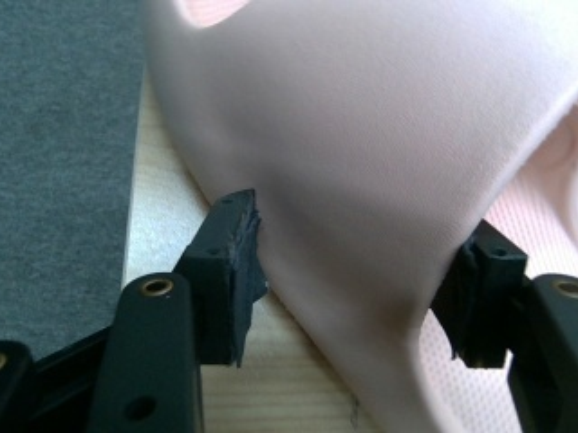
- depth from camera for point (53,130)
- Around 800 mm
- If I'm looking through this camera, how far away is point (289,51)?
- Around 111 mm
- Which object lies further away from the lens, point (423,405) or point (188,138)?
- Point (188,138)
- does the camera sit more than 60 mm from point (271,83)
- Yes
- Say the depth of point (51,89).
- Around 825 mm
- Range to point (362,166)?
- Around 99 mm
- Let me check the distance from point (362,166) to point (271,83).
- Around 37 mm
